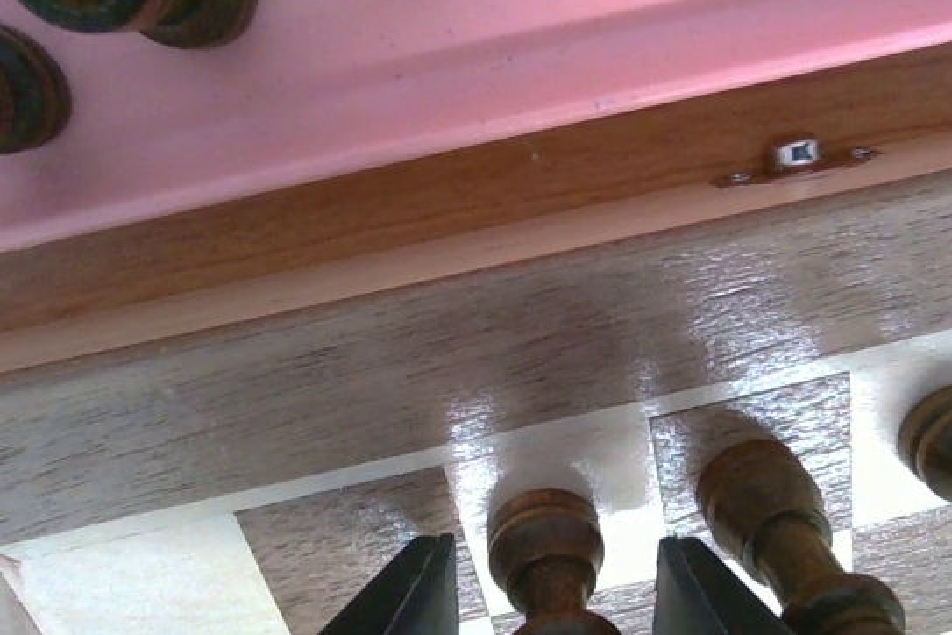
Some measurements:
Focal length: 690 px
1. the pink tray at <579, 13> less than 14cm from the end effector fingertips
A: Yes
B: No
A: Yes
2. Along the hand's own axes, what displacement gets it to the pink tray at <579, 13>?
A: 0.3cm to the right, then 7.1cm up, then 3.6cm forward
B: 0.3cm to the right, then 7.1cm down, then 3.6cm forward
A: 0.3cm to the right, then 7.1cm up, then 3.6cm forward
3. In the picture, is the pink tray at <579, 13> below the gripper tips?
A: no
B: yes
A: no
